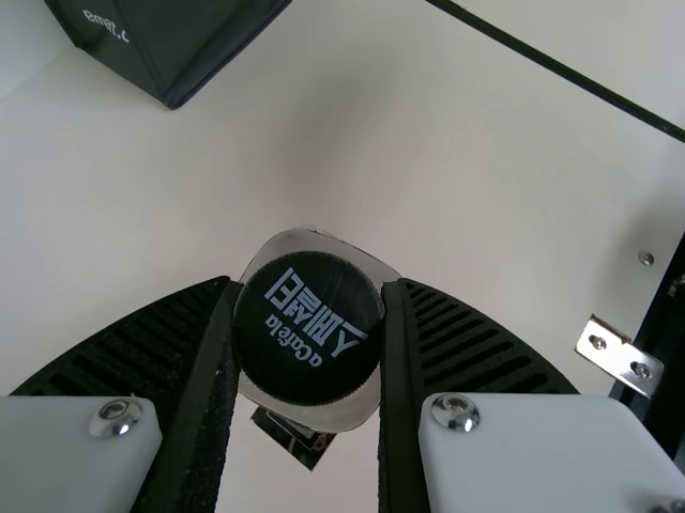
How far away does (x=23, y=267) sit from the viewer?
1.130ft

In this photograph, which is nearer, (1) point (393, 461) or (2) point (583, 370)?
(1) point (393, 461)

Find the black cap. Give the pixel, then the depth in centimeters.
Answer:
(308, 328), 10.5 centimeters

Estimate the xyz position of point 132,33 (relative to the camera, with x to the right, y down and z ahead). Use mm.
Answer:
(-170, -175, 333)

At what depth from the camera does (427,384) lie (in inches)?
3.28

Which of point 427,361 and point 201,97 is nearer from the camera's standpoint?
point 427,361

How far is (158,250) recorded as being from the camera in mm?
356

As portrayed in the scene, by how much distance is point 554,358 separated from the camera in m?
0.345

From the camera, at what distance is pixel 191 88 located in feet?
1.324

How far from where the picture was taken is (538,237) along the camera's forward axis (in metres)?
0.380

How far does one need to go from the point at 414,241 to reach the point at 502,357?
0.948ft

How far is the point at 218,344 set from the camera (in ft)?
0.312

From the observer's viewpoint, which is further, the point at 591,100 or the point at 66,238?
the point at 591,100

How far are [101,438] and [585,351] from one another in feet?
1.242

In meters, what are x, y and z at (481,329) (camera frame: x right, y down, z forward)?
(0.032, 0.019, 0.097)

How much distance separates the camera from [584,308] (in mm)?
361

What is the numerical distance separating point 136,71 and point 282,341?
373mm

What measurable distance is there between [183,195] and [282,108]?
127mm
